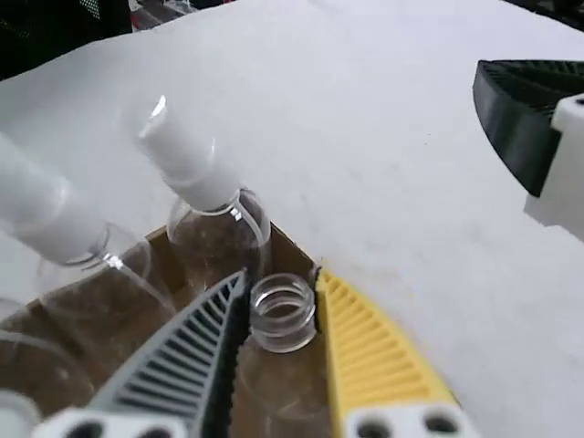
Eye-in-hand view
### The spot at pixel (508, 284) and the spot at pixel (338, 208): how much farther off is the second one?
41 millimeters

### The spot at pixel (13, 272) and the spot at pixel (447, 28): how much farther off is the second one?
268 millimeters

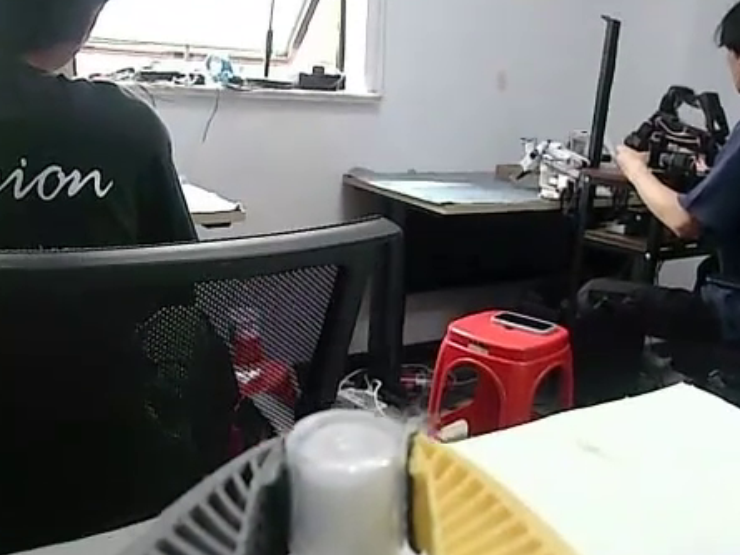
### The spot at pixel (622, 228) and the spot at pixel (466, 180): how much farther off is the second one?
401 millimeters

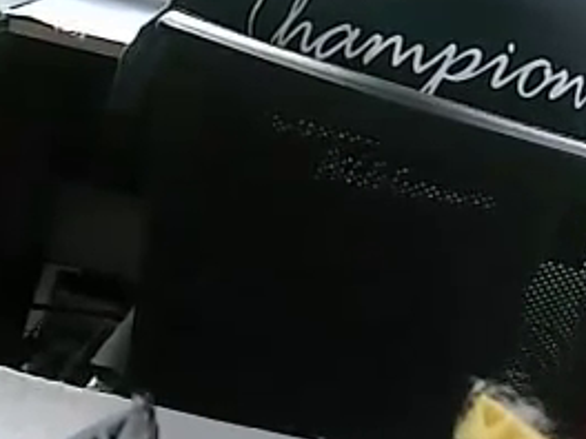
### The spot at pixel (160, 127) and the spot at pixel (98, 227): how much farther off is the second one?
1577 millimeters

